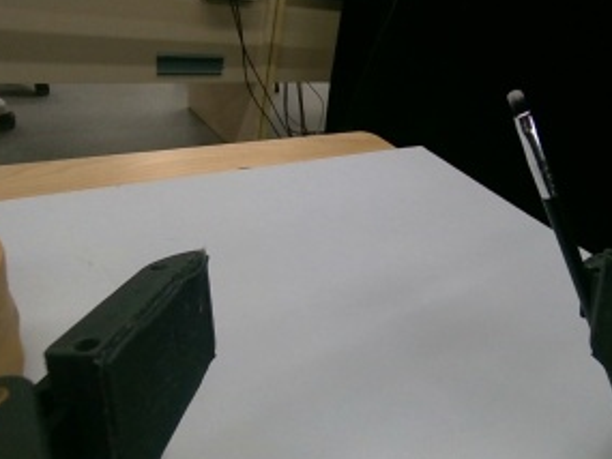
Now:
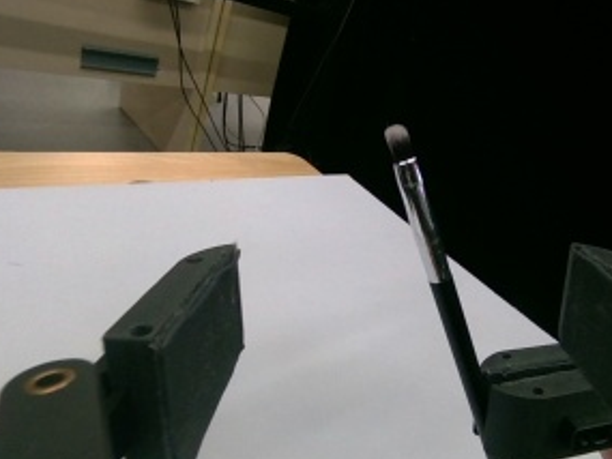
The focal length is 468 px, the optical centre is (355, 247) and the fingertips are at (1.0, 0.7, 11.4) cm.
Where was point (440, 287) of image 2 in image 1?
[552, 203]
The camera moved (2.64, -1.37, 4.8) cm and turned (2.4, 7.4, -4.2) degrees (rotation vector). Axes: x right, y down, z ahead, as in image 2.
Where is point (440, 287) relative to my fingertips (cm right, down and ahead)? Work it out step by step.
In image 1: (552, 203)
Lens distortion: small
Without the rotation = (552, 203) rotated by (-2.4, -7.4, 4.2) degrees = (486, 236)
Parallax in y = 236 − 287 = -51 px
Pixels from centre = 236 − 247 = -11 px
Depth = (focal length × move down − pixels from centre × move ahead) ÷ parallax = (468 × (-1.37) − (-11) × 4.8) ÷ (-51) = (-641.16 − (-52.8)) ÷ (-51) = -588.36 ÷ (-51) = 11.5 cm
Right of the camera = (x − centre x) × depth ÷ focal length = (440 − 355) × 11.5 ÷ 468 = 2.1 cm
Down from the camera = (y − centre y) × depth ÷ focal length = (287 − 247) × 11.5 ÷ 468 = 1.0 cm
From the fingertips = (right, down, depth) − fingertips = (2.1, 1.0, 11.5) − (1.0, 0.7, 11.4) = (1.1, 0.3, 0.1) cm
Would closing now pinch that exact spot? yes
